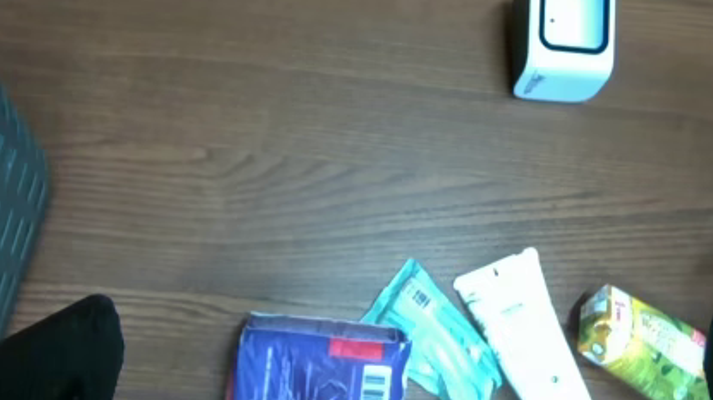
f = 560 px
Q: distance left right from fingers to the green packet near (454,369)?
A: To be in line with the green packet near (454,369), the fingertips should slide 1.5 inches to the right.
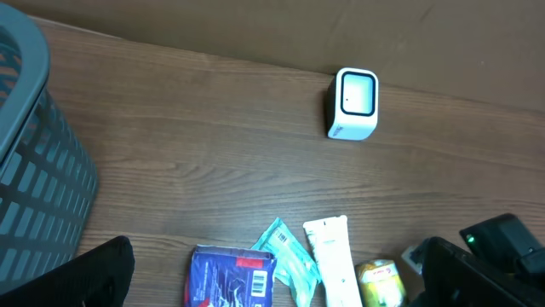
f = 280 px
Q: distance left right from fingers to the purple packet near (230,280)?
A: To be in line with the purple packet near (230,280), the fingertips should slide 2.3 inches to the left.
